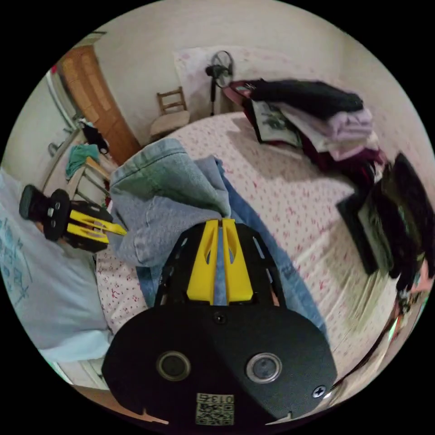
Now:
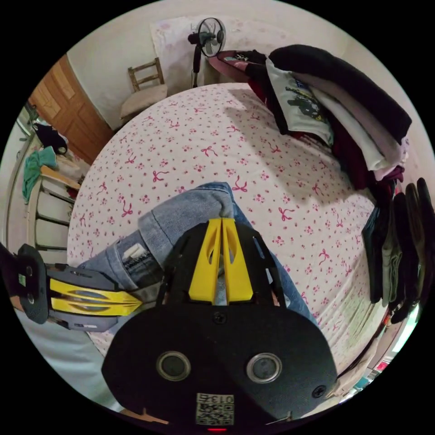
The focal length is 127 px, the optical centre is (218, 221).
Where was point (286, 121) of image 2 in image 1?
[260, 134]
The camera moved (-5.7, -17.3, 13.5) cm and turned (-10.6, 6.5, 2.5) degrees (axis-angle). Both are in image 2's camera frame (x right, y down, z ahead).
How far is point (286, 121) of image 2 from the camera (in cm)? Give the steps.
Match in image 1: (260, 134)
Lens distortion: too large to triangulate
Estimated depth ≈ 21.9 cm
